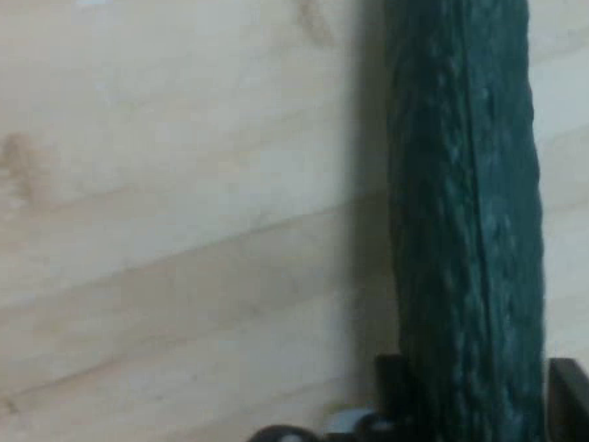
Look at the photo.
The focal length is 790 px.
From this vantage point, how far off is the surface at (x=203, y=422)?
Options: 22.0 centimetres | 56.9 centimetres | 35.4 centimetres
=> 22.0 centimetres
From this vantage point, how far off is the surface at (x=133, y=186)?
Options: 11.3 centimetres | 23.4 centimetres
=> 23.4 centimetres
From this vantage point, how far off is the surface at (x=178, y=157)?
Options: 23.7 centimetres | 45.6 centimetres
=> 23.7 centimetres
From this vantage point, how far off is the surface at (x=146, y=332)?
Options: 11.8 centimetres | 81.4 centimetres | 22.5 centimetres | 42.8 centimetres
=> 22.5 centimetres
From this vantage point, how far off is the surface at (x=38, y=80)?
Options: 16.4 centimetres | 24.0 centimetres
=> 24.0 centimetres
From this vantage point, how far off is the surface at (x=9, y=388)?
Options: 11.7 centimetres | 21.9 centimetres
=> 21.9 centimetres
